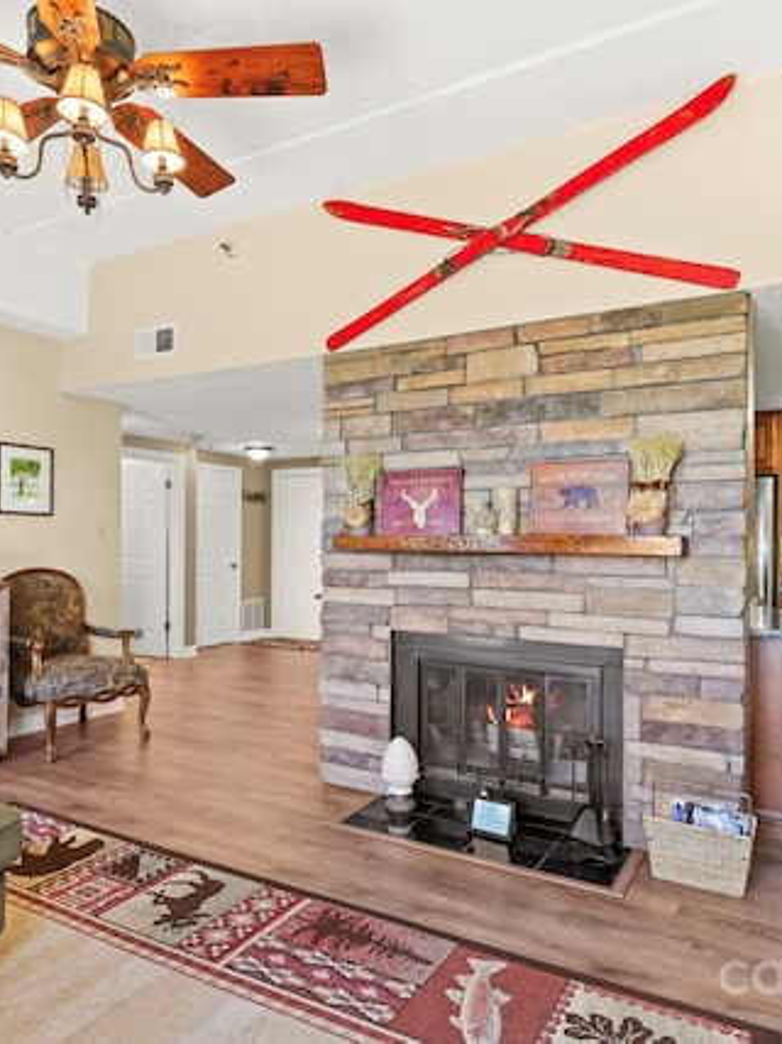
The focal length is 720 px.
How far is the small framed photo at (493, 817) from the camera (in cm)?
296.7
